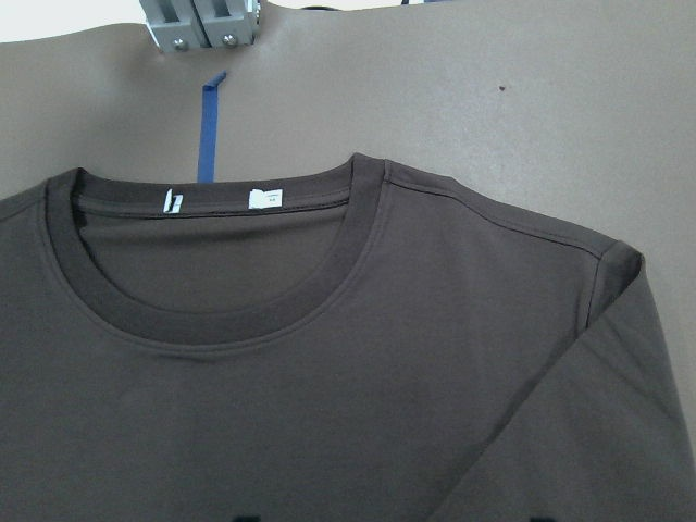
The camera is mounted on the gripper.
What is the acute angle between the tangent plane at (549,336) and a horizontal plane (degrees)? 0
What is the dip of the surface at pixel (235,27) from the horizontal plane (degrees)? 88
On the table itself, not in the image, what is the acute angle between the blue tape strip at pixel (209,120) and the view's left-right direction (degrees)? 89
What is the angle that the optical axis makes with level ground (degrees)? 71
